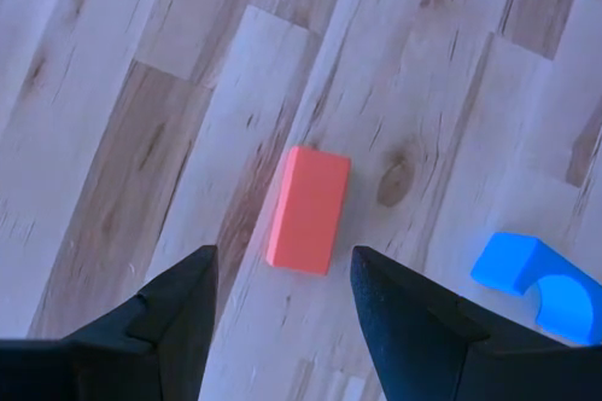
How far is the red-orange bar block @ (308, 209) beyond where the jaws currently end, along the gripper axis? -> 0.082 m
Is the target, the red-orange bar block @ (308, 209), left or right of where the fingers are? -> right
